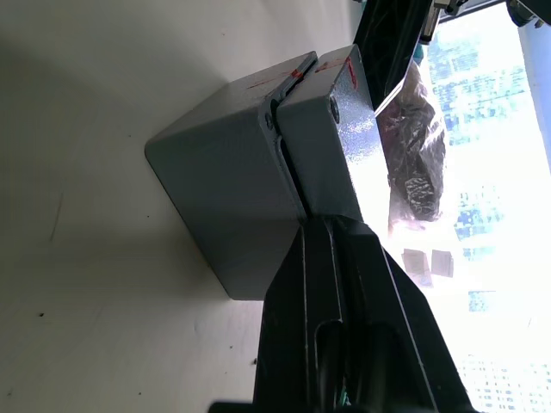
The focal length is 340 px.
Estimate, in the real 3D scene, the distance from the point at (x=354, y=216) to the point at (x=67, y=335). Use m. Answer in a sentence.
The 3D distance between the point at (x=354, y=216) and the point at (x=67, y=335) comes to 0.077 m.

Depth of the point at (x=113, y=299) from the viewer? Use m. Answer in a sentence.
The distance from the camera to the point at (x=113, y=299) is 0.084 m.

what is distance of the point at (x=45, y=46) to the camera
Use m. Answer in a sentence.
In this image, the depth of the point at (x=45, y=46) is roughly 0.080 m.

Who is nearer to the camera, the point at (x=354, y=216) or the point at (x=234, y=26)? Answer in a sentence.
Of the point at (x=354, y=216) and the point at (x=234, y=26), nearest the camera position is the point at (x=354, y=216).

